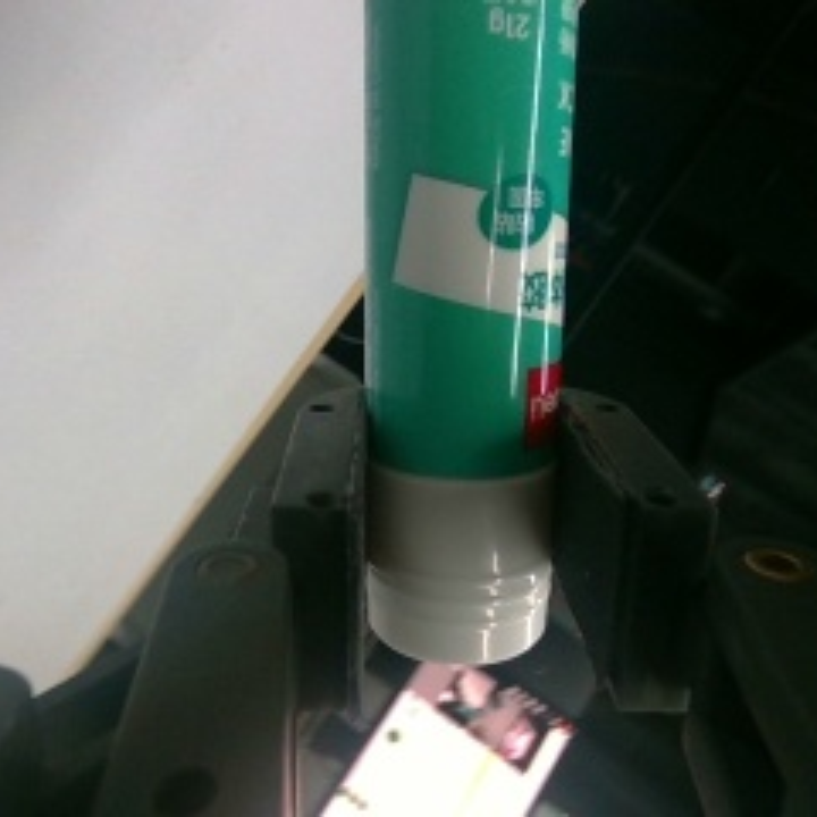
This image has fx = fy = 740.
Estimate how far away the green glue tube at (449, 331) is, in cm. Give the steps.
True size ≈ 2.1 cm
Opposite edges: (369, 331), (559, 331)
Apparent size = 559 - 369 = 190 px
Depth = focal length * true size / apparent size = 740 * 2.1 / 190 = 8.2 cm
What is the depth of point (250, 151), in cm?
25.4
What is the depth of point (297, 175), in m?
0.29
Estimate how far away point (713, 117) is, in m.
1.61
